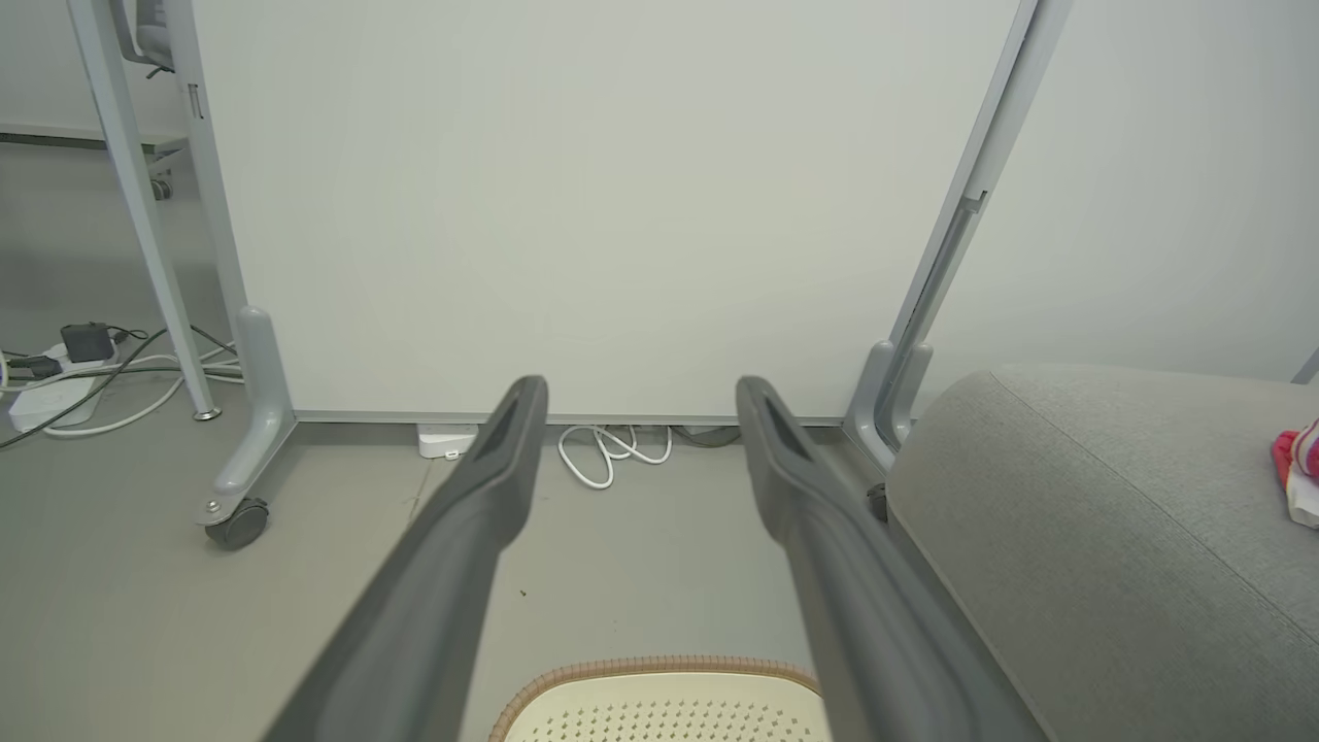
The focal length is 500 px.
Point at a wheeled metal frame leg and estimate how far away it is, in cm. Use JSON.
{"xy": [263, 369], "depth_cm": 67.2}
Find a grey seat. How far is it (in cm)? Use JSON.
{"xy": [1087, 503], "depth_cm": 42.5}
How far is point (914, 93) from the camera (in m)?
0.65
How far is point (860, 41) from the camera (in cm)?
60.9
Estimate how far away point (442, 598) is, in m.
0.06
